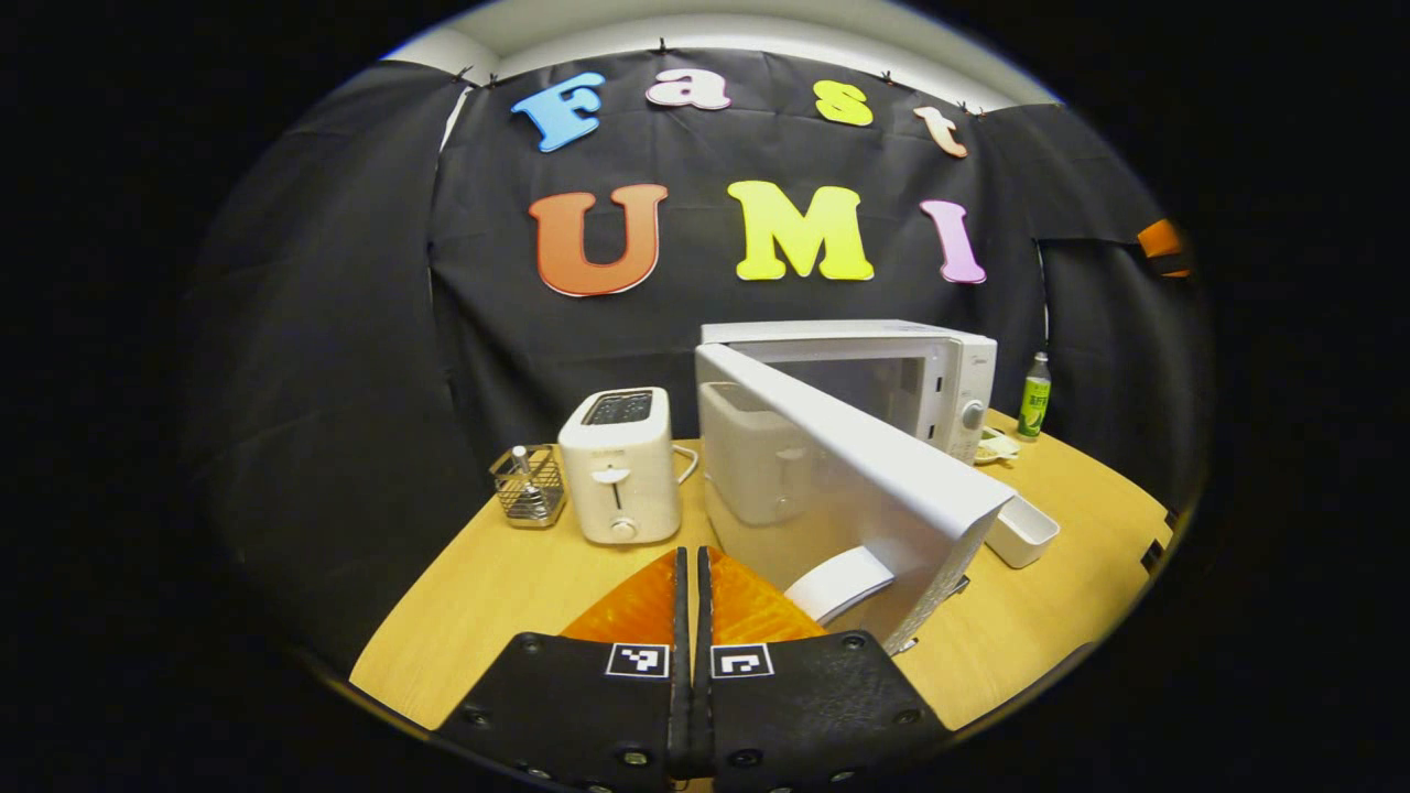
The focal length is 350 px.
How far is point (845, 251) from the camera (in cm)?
72.9
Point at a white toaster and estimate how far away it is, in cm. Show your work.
Position in the image: (618, 464)
Endpoints: (563, 474), (673, 462)
Apparent span = √((673 - 563)² + (474 - 462)²) = 111 px
Physical span ≈ 11.7 cm
Depth = focal length × physical span / apparent span = 350 × 11.7 / 111 = 36.9 cm
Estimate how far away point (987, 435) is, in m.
0.54
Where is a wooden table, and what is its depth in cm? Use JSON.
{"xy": [497, 595], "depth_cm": 27.1}
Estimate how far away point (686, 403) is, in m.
0.76
